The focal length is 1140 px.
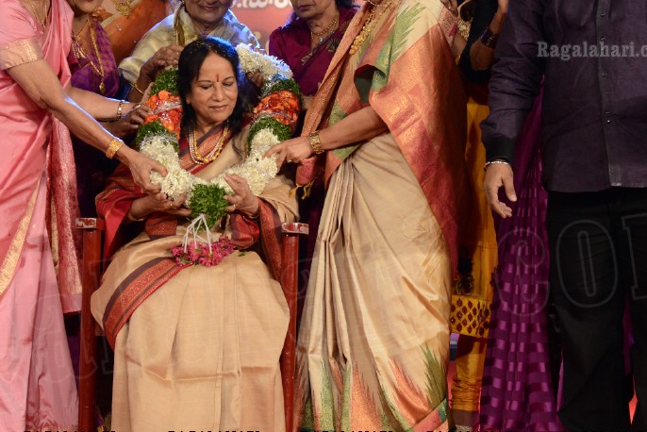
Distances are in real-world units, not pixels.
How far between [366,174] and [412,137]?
0.77ft

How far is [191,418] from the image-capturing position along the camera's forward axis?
3.69 meters

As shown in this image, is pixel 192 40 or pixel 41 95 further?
pixel 192 40

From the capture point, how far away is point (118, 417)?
374cm

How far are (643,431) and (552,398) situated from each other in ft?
1.61

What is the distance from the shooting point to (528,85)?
375 centimetres

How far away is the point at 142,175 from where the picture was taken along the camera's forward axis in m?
3.79

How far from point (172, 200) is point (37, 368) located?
0.81 m

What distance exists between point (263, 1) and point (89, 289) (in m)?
5.13

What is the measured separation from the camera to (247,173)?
12.9 feet

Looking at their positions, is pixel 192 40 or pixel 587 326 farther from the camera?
pixel 192 40

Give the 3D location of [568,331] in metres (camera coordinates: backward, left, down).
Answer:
(-3.69, -0.77, 0.36)

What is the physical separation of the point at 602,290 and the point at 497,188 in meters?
0.47

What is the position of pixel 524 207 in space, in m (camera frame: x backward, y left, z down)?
(-4.13, -0.72, -0.03)

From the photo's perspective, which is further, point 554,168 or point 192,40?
point 192,40

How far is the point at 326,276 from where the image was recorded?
4.11m

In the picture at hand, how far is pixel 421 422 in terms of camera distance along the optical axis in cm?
396

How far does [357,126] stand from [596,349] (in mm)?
1111

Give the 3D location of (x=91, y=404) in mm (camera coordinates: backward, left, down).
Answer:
(-3895, 788, 640)

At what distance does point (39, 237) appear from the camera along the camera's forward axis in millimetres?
4036

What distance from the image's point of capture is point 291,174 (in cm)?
415
